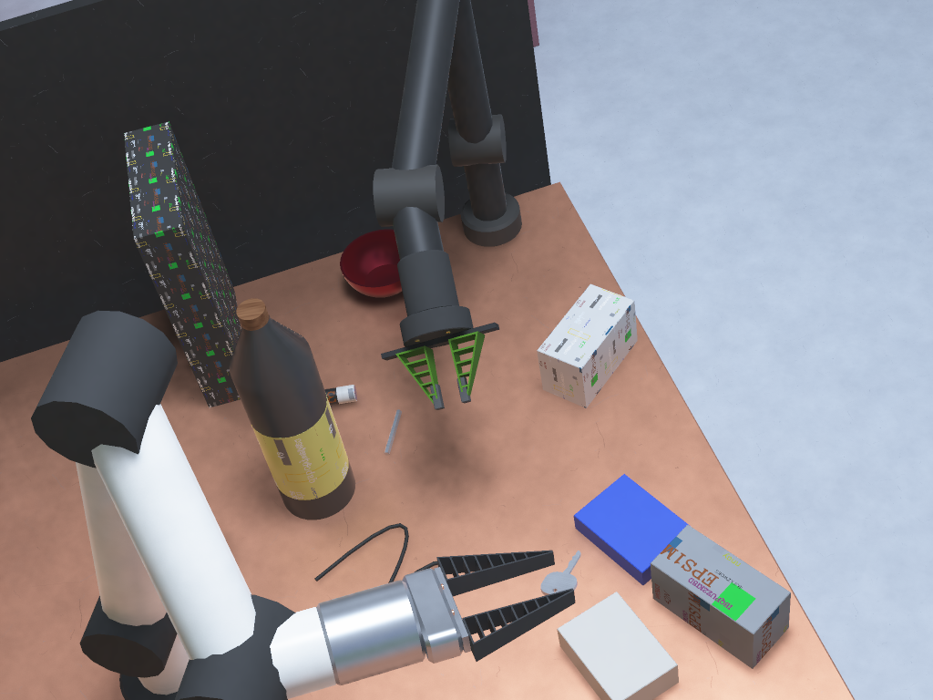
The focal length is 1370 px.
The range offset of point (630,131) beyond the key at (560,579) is 1.81m.
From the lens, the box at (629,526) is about 1.49m away.
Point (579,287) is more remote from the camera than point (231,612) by 0.70m.
